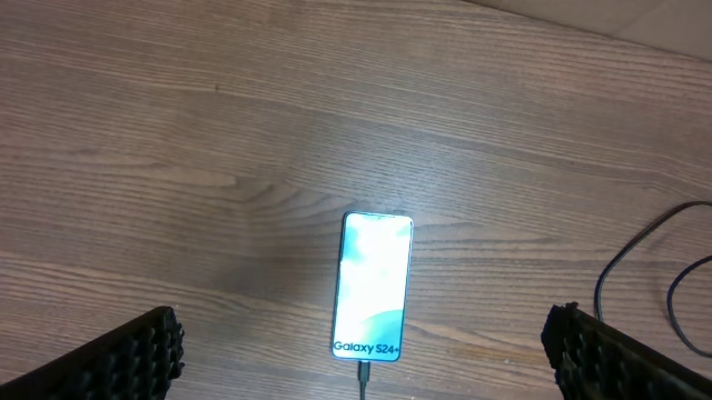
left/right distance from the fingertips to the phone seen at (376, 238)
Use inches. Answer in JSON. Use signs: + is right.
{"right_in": 0.8}

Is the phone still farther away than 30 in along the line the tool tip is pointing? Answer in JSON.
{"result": false}

